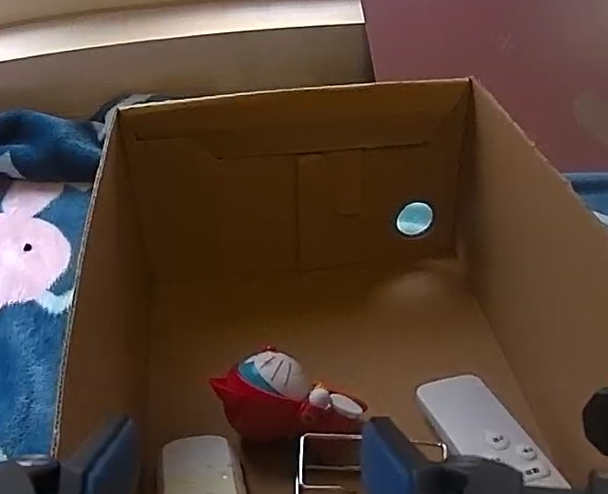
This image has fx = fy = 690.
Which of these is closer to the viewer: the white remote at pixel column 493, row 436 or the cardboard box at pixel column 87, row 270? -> the cardboard box
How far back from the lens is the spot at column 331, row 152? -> 40.4 centimeters
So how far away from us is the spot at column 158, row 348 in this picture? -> 39.8 centimeters
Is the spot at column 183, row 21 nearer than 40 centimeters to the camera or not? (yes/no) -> no
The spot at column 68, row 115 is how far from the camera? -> 60.1 centimeters
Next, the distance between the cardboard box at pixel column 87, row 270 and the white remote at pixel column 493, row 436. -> 20.0 centimeters
